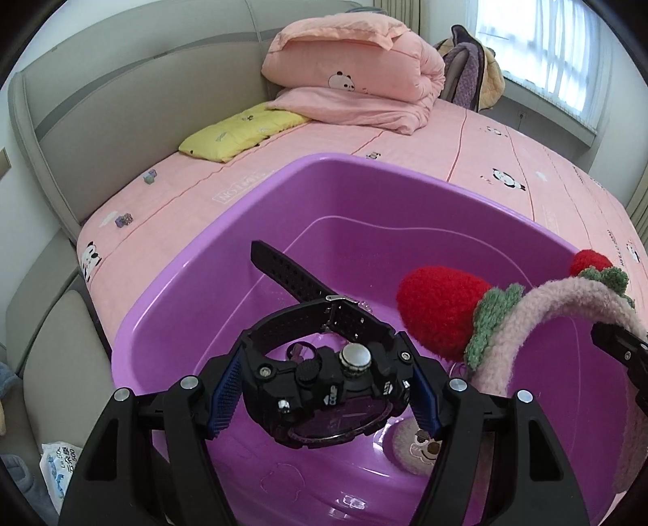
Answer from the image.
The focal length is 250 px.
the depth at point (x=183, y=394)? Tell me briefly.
The camera sees point (x=183, y=394) at a depth of 6.4 centimetres.

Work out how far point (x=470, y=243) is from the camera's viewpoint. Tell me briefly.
Point (x=470, y=243) sits 20.6 centimetres from the camera.

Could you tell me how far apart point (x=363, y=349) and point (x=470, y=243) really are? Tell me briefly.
The distance of point (x=363, y=349) from point (x=470, y=243) is about 18.4 centimetres.

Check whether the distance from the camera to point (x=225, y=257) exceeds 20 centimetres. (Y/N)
N

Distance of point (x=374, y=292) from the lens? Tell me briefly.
In this image, the depth of point (x=374, y=292) is roughly 30.8 centimetres.

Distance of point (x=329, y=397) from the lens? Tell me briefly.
The camera sees point (x=329, y=397) at a depth of 7.4 centimetres.

